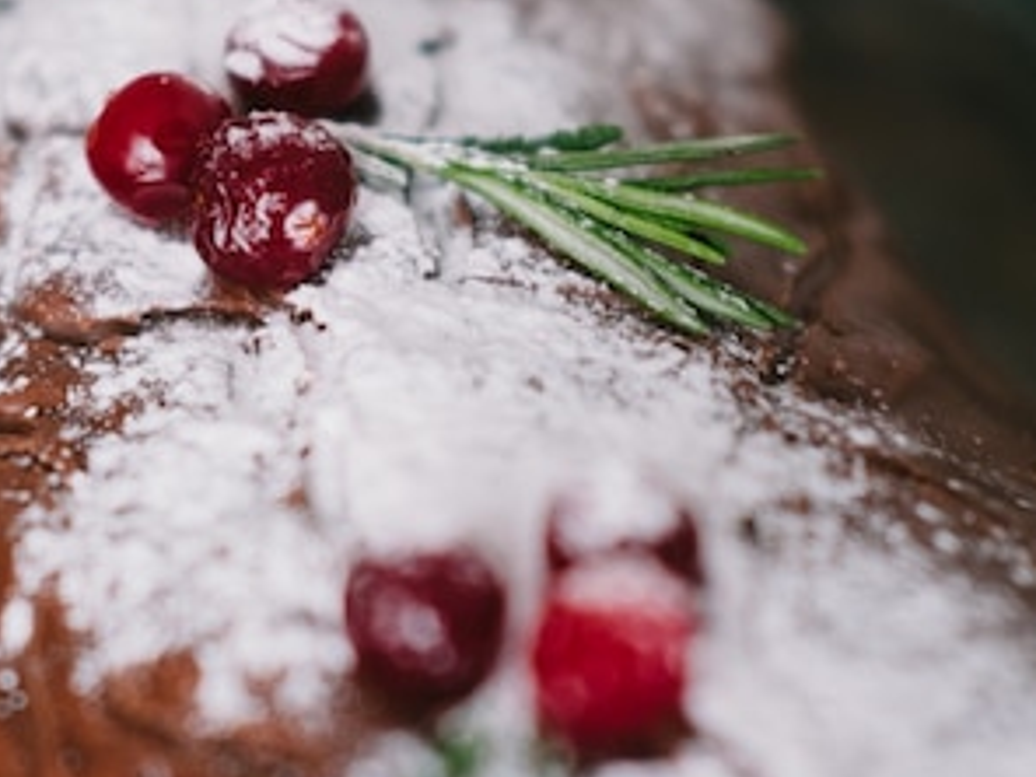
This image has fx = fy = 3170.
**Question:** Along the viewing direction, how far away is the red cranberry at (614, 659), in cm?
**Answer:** 26.1 centimetres

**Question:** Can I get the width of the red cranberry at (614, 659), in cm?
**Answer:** 1.3 centimetres

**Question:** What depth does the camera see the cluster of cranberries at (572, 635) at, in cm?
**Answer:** 26.3 centimetres

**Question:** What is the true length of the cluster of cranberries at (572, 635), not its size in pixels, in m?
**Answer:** 0.029 metres

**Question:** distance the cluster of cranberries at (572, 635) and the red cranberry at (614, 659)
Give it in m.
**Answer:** 0.004 metres

